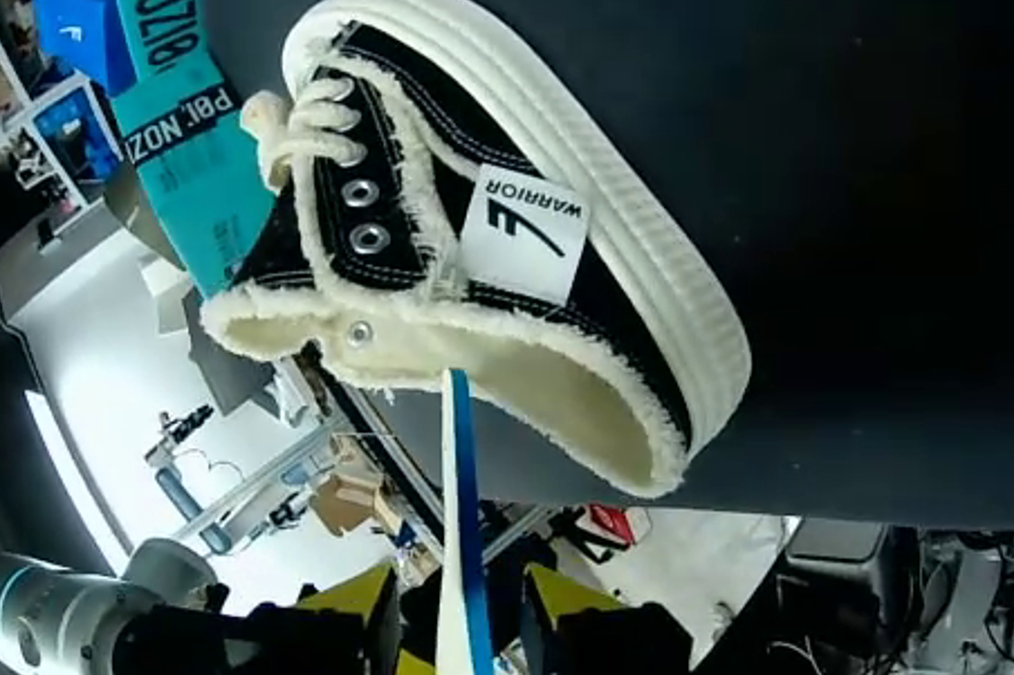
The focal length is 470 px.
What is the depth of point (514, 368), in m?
0.188
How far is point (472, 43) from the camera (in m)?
0.134
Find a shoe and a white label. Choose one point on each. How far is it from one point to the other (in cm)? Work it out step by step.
Shoe: at (458, 223), depth ≈ 13.2 cm
White label: at (523, 234), depth ≈ 12.9 cm
Offset across the image ≈ 1.9 cm
Depth offset = 13.2 − 12.9 = 0.3 cm
Straight-line distance = √(offset across the image² + depth offset²) = √(1.9² + 0.3²) = 1.9 cm
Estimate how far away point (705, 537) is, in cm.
154.9
